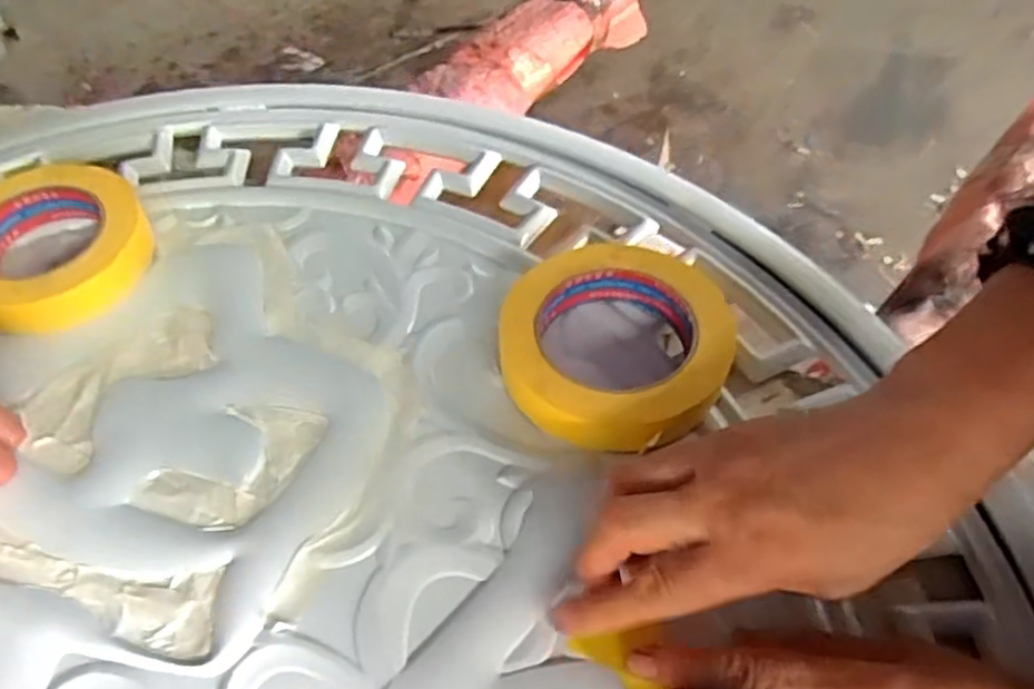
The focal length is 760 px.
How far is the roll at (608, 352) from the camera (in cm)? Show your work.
Edge pixels: (498, 347), (736, 347)
Actual size ~ 12.2 cm
Size in the image = 736 - 498 = 238 px
Depth = focal length * actual size / size in the image = 760 * 12.2 / 238 = 39.0 cm
